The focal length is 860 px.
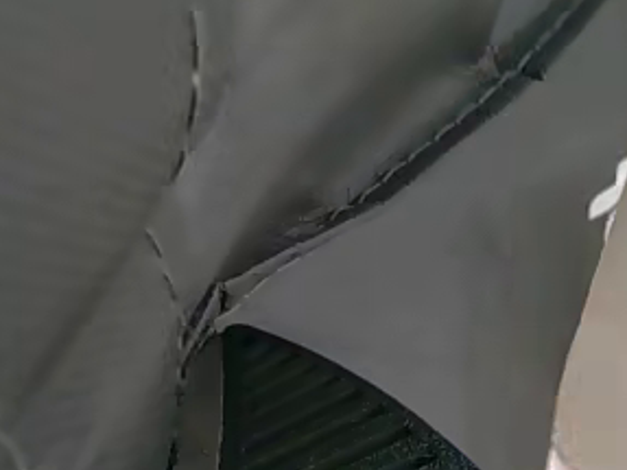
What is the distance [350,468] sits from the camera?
8.7 cm

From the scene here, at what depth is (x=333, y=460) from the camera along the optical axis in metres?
0.088

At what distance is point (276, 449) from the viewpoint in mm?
90

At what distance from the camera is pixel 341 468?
87 millimetres

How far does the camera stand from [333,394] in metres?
0.097
